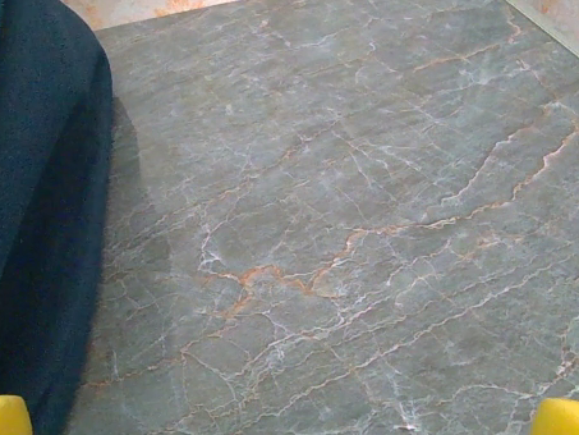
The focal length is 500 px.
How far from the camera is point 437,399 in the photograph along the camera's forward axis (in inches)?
6.37

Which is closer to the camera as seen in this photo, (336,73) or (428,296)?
(428,296)

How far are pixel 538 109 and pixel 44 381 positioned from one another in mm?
257

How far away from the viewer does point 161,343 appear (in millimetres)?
185

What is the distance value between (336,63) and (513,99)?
104mm

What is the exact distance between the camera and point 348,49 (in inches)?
12.62

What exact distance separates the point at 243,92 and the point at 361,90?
0.07 meters

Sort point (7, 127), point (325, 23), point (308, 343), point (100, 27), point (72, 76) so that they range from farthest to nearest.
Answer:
1. point (100, 27)
2. point (325, 23)
3. point (72, 76)
4. point (308, 343)
5. point (7, 127)

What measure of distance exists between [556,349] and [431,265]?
0.05m

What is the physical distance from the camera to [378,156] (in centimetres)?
24.7

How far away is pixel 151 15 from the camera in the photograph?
41.6cm

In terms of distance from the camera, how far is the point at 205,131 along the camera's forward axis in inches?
10.79

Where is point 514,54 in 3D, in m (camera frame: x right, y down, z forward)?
(0.133, -0.096, 0.300)

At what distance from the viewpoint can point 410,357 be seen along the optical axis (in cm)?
17.3

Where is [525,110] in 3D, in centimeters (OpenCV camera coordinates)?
(12.2, -5.5, 26.1)

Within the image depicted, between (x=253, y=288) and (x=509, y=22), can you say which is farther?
(x=509, y=22)

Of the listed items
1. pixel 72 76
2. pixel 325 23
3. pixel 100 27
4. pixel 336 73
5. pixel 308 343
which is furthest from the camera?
pixel 100 27

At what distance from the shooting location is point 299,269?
20.4cm

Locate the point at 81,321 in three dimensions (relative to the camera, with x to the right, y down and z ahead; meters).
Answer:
(-0.079, 0.039, 0.186)

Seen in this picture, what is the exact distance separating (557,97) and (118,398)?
10.08 inches

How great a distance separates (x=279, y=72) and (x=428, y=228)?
0.15m

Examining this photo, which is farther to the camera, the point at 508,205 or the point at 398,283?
the point at 508,205

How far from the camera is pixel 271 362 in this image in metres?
0.18
